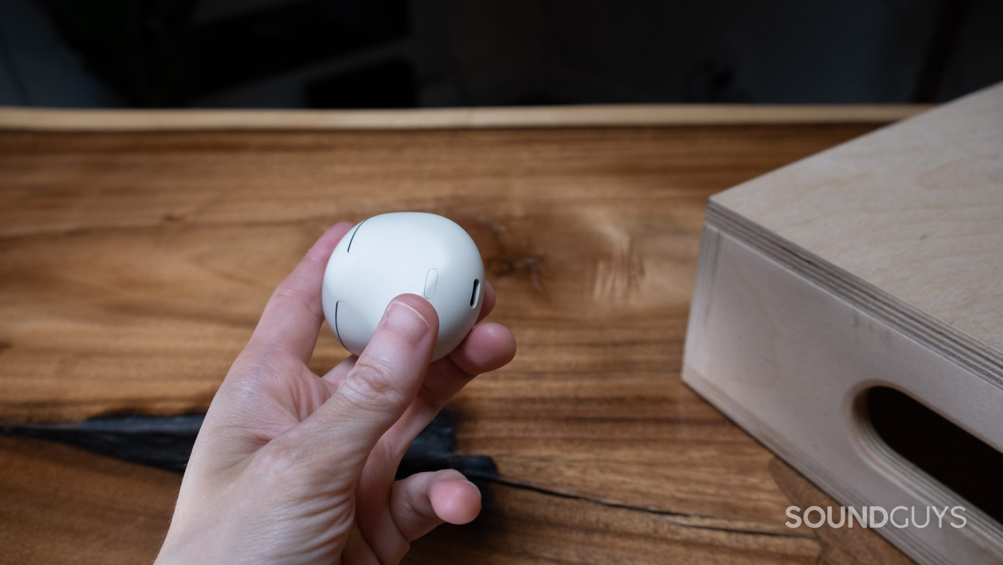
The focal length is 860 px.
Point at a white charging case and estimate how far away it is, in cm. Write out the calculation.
Location: (401, 272)
Edges: (323, 286), (484, 266)
Size in the image = sqrt((484 - 323)**2 + (286 - 266)**2) = 162 px
Actual size ~ 5.8 cm
Distance = focal length * actual size / size in the image = 860 * 5.8 / 162 = 30.8 cm
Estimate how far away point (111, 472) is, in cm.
36.0
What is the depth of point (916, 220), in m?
0.33
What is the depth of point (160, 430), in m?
0.37
